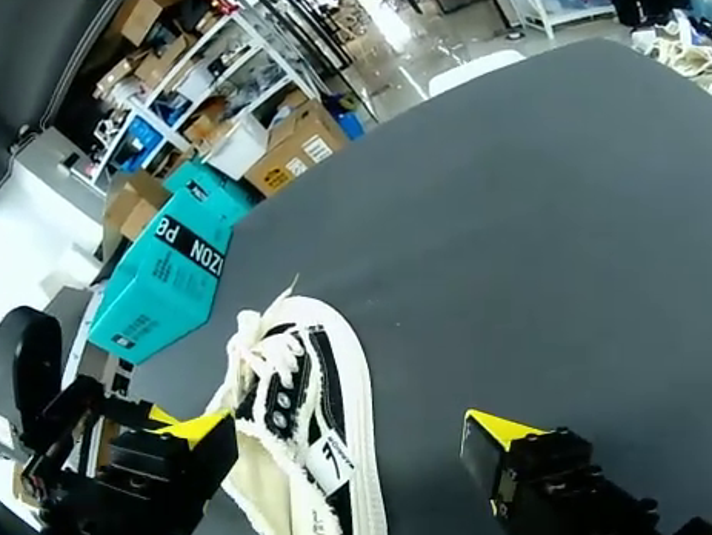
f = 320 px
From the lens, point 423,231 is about 0.3 m away.
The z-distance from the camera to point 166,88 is 2.1 m.
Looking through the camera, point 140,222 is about 1.8 m away.
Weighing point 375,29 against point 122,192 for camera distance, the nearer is point 122,192.
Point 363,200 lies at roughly 0.4 m from the camera.
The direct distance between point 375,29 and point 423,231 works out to 5.5 m.
